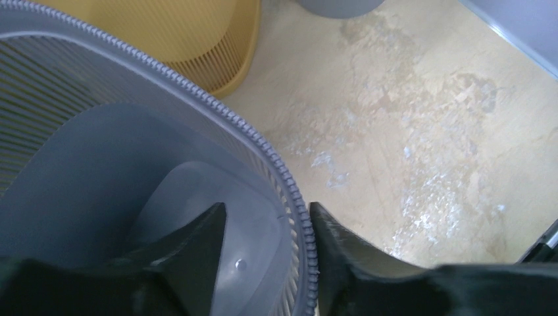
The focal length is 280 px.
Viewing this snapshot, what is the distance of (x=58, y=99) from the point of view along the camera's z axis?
21.0cm

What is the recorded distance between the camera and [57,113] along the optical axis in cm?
21.9

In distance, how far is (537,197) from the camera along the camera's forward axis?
1.302 ft

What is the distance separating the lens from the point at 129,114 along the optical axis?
253 mm

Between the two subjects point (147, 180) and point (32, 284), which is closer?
point (32, 284)

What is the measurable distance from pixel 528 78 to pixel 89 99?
574mm

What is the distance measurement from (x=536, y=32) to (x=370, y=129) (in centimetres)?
32.4

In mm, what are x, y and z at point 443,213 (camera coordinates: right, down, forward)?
(227, 74, 399)

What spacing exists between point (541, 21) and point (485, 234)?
0.349 meters

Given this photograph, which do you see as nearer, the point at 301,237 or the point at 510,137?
the point at 301,237

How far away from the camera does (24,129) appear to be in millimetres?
210

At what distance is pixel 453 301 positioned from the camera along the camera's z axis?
33 mm

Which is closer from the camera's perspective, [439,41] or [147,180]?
[147,180]

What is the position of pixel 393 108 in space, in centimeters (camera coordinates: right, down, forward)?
(16.9, -7.9, 43.0)

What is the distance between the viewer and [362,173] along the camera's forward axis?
413mm

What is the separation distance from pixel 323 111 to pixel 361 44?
0.130 metres

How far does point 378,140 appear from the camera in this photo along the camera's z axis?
42.2 centimetres

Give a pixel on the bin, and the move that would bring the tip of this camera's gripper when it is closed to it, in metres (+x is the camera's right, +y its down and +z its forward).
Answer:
(99, 151), offset (-0.171, -0.033, 0.126)
